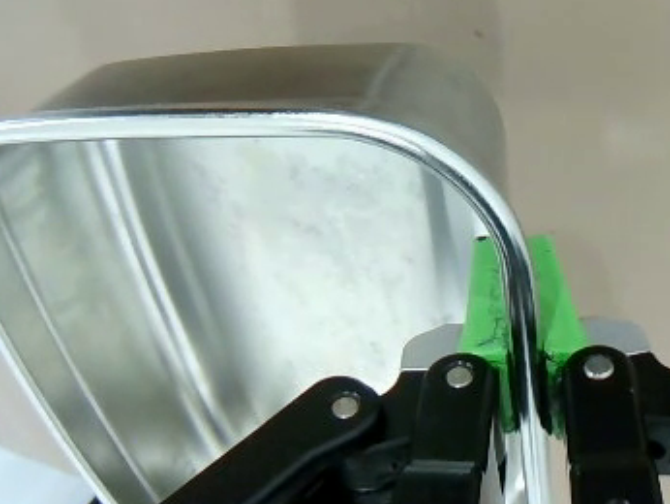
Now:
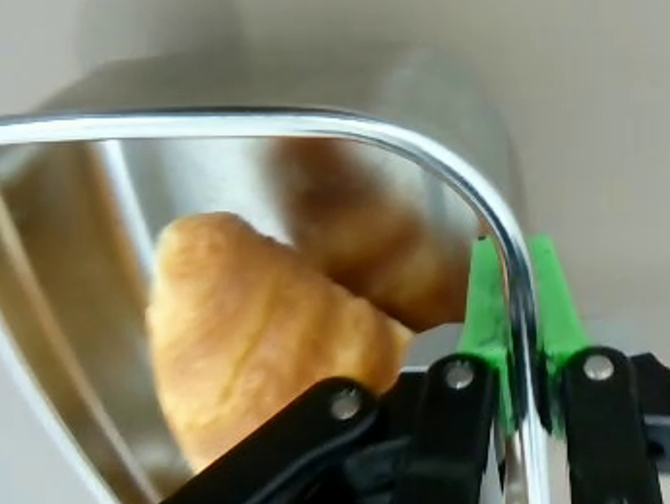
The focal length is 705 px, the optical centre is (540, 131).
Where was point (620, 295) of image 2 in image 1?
out of view
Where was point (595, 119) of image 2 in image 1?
out of view
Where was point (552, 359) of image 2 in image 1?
on the gripper
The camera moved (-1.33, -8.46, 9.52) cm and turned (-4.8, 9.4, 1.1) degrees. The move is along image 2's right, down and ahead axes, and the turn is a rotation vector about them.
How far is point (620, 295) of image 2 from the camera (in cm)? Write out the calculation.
In image 1: out of view, so can't triangulate
Estimated depth ≈ 20.8 cm
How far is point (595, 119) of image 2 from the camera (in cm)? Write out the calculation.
In image 1: out of view, so can't triangulate
Estimated depth ≈ 18.0 cm
